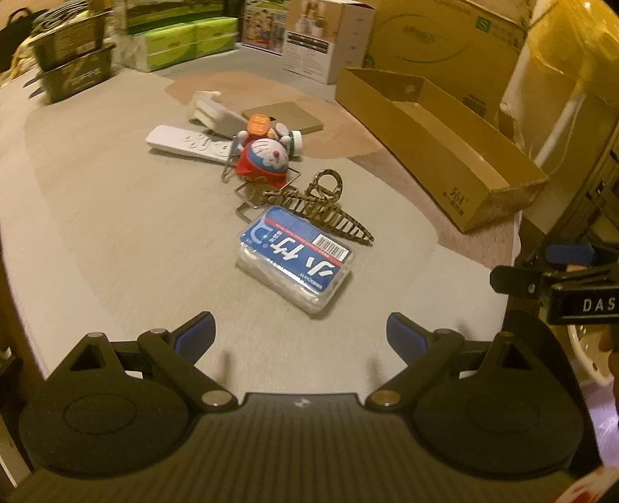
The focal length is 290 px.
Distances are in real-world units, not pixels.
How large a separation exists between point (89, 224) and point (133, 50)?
0.510m

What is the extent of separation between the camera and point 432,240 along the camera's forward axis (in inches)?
11.30

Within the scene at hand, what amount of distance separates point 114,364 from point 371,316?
19.5 centimetres

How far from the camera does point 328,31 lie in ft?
1.432

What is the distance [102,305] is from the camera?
0.624 ft

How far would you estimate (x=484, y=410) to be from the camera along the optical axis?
0.154 feet

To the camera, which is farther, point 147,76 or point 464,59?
point 147,76

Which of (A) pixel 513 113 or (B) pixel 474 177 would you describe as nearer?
(B) pixel 474 177

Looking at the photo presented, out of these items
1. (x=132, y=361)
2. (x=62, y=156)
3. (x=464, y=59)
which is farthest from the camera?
(x=464, y=59)

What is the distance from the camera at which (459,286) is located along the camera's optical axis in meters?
0.253

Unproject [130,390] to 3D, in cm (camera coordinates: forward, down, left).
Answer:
(5.5, 3.6, 4.2)

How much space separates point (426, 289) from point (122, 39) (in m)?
0.789

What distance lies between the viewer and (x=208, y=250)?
0.240 meters

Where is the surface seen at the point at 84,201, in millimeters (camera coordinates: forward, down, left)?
(251, -48, 241)

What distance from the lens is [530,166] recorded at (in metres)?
0.344

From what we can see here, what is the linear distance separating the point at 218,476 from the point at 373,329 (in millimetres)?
195

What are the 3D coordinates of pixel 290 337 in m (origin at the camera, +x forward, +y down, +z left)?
(0.204, 0.067, 0.008)

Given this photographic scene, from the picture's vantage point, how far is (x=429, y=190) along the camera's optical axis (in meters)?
0.331

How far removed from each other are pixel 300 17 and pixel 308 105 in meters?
0.225

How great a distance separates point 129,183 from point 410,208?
0.321 metres

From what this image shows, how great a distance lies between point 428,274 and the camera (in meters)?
0.257

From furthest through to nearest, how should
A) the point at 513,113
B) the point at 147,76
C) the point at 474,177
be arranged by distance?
1. the point at 513,113
2. the point at 147,76
3. the point at 474,177

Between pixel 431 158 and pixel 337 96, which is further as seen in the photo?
pixel 337 96
